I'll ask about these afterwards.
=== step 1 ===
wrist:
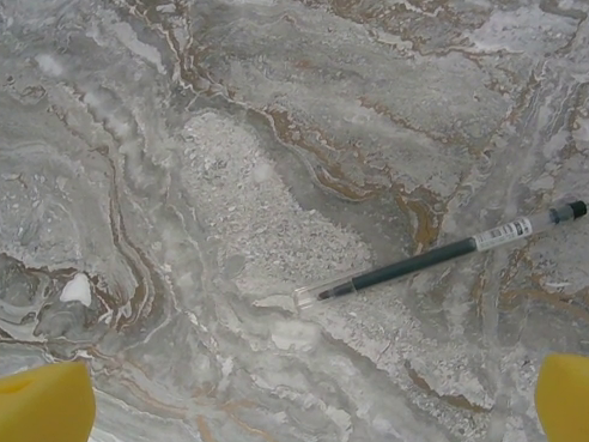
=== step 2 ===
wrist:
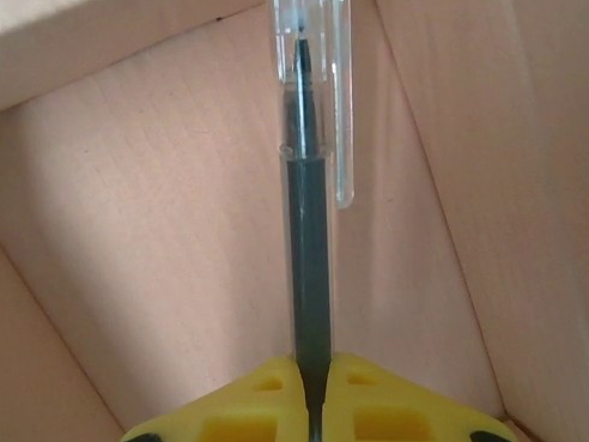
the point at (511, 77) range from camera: 8.1 centimeters
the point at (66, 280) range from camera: 10.7 centimeters
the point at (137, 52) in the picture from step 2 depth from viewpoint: 9.8 centimeters
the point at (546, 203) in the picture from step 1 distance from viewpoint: 22.1 centimeters
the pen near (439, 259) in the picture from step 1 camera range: 21.9 centimeters
